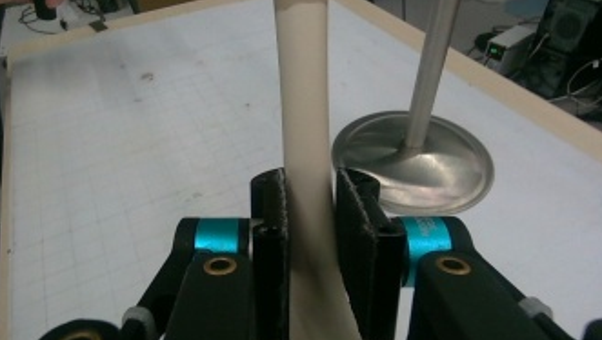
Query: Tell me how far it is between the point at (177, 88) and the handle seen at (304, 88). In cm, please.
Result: 42.7 cm.
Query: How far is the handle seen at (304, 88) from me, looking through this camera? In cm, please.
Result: 9.8 cm.
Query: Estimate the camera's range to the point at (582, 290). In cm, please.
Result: 28.4 cm.
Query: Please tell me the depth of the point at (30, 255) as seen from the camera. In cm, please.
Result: 30.5 cm.
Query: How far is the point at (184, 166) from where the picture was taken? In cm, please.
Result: 38.1 cm.
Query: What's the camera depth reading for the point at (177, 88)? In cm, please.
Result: 48.8 cm.
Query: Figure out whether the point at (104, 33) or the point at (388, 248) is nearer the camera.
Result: The point at (388, 248).
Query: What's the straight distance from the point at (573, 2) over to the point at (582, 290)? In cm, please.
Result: 147.1 cm.
